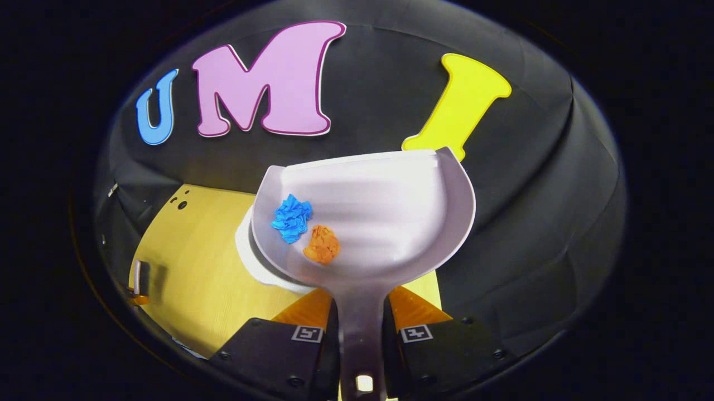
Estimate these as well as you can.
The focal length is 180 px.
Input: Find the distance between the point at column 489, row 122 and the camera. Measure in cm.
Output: About 25.8 cm.
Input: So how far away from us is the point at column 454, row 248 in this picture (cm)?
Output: About 10.8 cm.
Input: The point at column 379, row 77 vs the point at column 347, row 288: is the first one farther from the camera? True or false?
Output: True.
